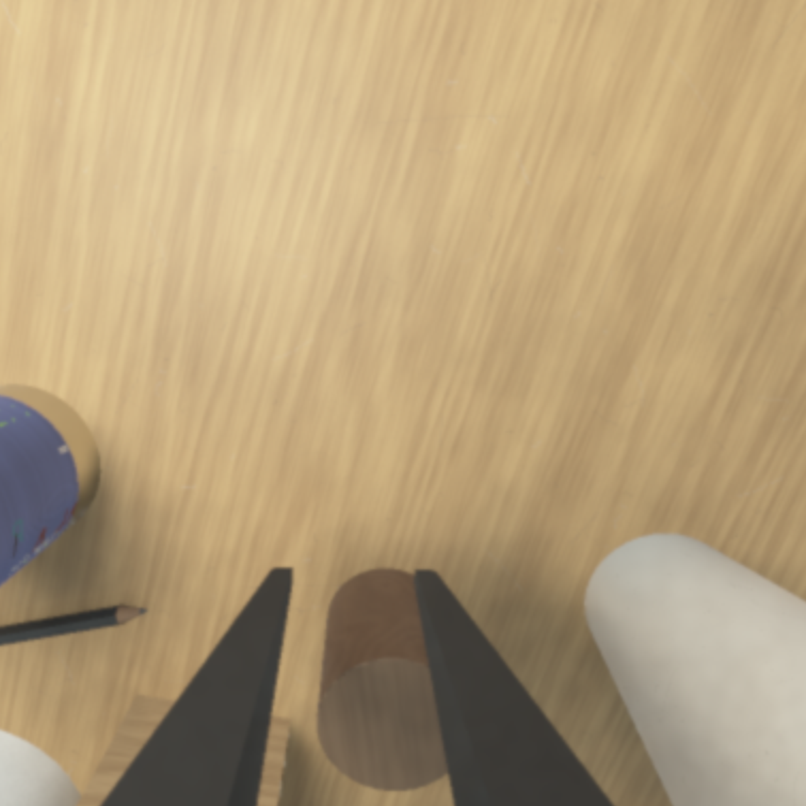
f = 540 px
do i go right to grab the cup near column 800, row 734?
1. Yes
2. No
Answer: 1.
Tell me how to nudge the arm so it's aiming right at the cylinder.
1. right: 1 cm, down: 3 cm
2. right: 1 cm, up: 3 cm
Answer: 1.
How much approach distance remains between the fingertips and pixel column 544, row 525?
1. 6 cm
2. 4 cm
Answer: 2.
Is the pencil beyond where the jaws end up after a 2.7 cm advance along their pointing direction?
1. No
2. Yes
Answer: 2.
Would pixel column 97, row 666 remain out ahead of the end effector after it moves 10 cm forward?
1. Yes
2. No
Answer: 2.
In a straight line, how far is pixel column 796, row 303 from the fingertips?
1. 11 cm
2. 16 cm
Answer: 2.
